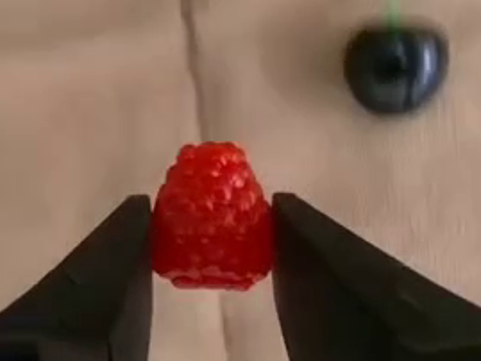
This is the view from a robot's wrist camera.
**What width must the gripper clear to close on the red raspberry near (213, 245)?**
2.0 cm

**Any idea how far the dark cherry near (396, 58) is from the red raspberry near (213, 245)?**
7.0 cm

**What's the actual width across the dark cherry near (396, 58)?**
2.3 cm

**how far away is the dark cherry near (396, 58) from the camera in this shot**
13.5 cm

